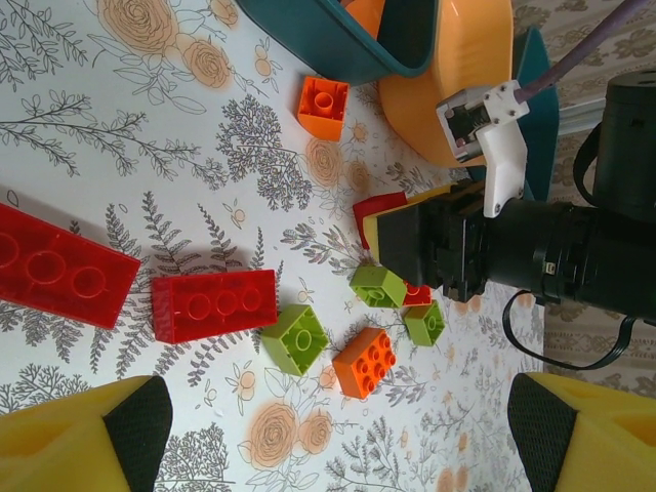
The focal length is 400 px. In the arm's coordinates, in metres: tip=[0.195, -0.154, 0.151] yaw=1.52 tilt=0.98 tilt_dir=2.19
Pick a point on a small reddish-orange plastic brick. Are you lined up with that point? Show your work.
Small reddish-orange plastic brick: pixel (365, 361)
Spot straight below the gripper: (110, 341)
Offset right in the picture ≈ 0.170 m
Offset up in the picture ≈ -0.032 m
Picture right, in the arm's axes = (cos(yaw), sin(yaw)) = (cos(1.52), sin(1.52)) = (0.051, 0.999)
Picture up, in the arm's axes = (-sin(yaw), cos(yaw)) = (-0.999, 0.051)
Move = offset right * picture right + offset up * picture up = 0.170 * (0.051, 0.999) + (-0.032) * (-0.999, 0.051) = (0.041, 0.168) m
Goal = tip + move = (0.195, -0.154) + (0.041, 0.168) = (0.236, 0.014) m
Distance to move = sqrt(0.041^2 + 0.168^2) = 0.173 m
Lined up (within 0.02 m)? 0.173 >= 0.02, so no
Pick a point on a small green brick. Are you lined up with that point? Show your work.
Small green brick: pixel (294, 340)
Spot straight below the gripper: (110, 341)
Offset right in the picture ≈ 0.098 m
Offset up in the picture ≈ -0.009 m
Picture right, in the arm's axes = (cos(yaw), sin(yaw)) = (cos(1.52), sin(1.52)) = (0.051, 0.999)
Picture up, in the arm's axes = (-sin(yaw), cos(yaw)) = (-0.999, 0.051)
Move = offset right * picture right + offset up * picture up = 0.098 * (0.051, 0.999) + (-0.009) * (-0.999, 0.051) = (0.014, 0.097) m
Goal = tip + move = (0.195, -0.154) + (0.014, 0.097) = (0.209, -0.057) m
Distance to move = sqrt(0.014^2 + 0.097^2) = 0.098 m
Lined up (within 0.02 m)? 0.098 >= 0.02, so no
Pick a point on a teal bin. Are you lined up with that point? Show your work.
Teal bin: pixel (318, 30)
Spot straight below the gripper: (110, 341)
Offset right in the picture ≈ 0.098 m
Offset up in the picture ≈ 0.181 m
Picture right, in the arm's axes = (cos(yaw), sin(yaw)) = (cos(1.52), sin(1.52)) = (0.051, 0.999)
Picture up, in the arm's axes = (-sin(yaw), cos(yaw)) = (-0.999, 0.051)
Move = offset right * picture right + offset up * picture up = 0.098 * (0.051, 0.999) + 0.181 * (-0.999, 0.051) = (-0.176, 0.107) m
Goal = tip + move = (0.195, -0.154) + (-0.176, 0.107) = (0.019, -0.047) m
Distance to move = sqrt((-0.176)^2 + 0.107^2) = 0.206 m
Lined up (within 0.02 m)? 0.206 >= 0.02, so no
